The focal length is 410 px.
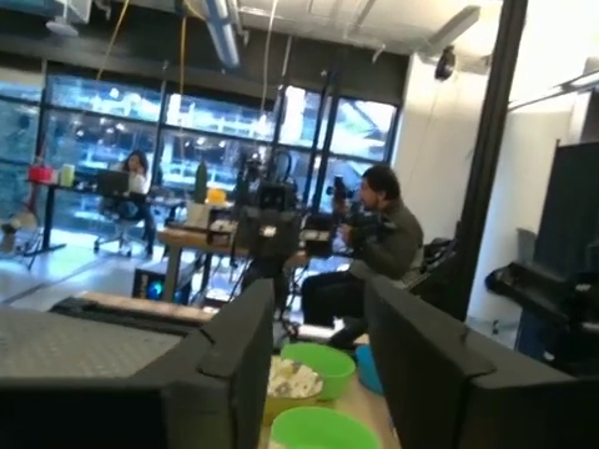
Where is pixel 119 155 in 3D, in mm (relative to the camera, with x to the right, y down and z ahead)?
(-1907, -732, 4205)

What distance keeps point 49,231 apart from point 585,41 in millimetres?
5025

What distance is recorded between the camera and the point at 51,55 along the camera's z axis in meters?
4.082

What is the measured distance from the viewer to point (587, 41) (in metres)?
3.056

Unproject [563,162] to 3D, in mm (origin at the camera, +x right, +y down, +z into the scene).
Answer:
(1867, -437, 2906)

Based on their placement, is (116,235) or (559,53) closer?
(559,53)

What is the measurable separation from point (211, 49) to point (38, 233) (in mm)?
2547

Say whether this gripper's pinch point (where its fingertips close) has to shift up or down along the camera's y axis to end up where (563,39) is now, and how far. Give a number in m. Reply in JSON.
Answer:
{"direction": "up", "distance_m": 1.416}

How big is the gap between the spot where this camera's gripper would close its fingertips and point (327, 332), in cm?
79.1

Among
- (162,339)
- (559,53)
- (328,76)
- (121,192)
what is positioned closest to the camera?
(162,339)

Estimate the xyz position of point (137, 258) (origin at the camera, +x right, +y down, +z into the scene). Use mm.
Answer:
(-1678, 356, 4132)

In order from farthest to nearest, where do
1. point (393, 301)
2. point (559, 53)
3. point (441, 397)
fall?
1. point (559, 53)
2. point (393, 301)
3. point (441, 397)

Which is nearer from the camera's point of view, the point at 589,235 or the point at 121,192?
the point at 589,235

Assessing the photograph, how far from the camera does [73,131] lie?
4.158 m

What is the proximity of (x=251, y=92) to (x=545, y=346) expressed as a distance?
3.962 m

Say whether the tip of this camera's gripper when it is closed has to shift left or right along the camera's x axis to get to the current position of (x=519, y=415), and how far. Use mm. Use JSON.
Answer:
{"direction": "right", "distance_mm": 20}

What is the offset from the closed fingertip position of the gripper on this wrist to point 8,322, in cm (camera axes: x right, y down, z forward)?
(-29.0, 7.5, 26.9)

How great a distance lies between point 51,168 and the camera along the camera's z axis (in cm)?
392.3

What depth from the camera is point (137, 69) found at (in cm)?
417.0

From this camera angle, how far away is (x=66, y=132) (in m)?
4.153

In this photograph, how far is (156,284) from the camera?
8.175 feet

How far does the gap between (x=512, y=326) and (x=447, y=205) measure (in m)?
1.260

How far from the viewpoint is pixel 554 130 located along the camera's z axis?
3.754m

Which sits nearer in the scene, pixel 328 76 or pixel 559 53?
pixel 559 53

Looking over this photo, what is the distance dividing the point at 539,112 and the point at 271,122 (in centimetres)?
257.5

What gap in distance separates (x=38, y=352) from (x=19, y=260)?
4156mm

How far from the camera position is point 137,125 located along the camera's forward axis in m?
4.204
